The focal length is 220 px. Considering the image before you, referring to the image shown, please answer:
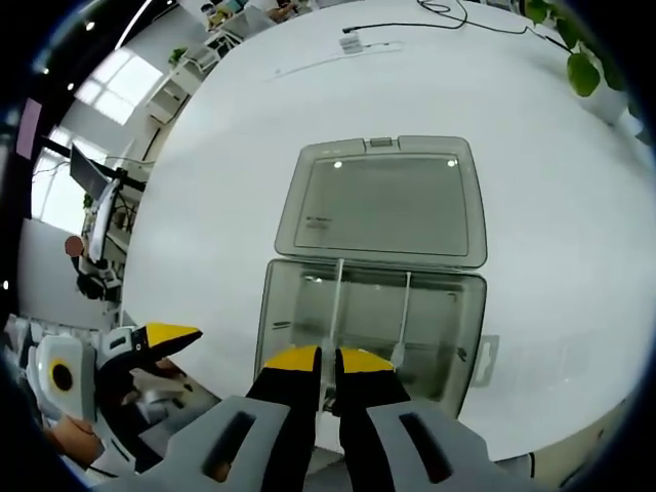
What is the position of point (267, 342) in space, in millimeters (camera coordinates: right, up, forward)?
(-52, -77, 165)

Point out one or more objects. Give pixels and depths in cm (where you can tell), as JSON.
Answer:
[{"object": "white counter", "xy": [206, 154], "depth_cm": 34.9}, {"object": "clear divider", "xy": [334, 298]}, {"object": "open box", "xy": [269, 327], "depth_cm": 16.8}]

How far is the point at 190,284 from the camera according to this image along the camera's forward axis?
0.279 meters

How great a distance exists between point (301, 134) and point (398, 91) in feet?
0.473

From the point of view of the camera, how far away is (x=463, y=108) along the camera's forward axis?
18.1 centimetres

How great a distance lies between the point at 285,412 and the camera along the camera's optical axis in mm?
57

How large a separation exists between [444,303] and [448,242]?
0.170 ft

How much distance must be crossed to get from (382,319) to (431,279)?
0.052 meters

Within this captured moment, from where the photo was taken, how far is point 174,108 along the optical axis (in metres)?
2.818

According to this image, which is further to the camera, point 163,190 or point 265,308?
point 163,190

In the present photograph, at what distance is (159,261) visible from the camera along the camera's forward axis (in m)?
0.338

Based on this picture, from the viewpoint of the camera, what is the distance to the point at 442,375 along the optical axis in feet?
0.462

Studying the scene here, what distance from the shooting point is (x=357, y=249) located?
166 mm

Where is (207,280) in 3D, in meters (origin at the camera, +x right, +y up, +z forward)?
(-0.167, -0.041, 0.264)

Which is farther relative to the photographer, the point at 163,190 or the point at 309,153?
the point at 163,190

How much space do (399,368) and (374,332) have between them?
39 millimetres

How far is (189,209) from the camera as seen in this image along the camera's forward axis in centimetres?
32.4

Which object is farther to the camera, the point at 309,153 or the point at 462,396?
the point at 309,153
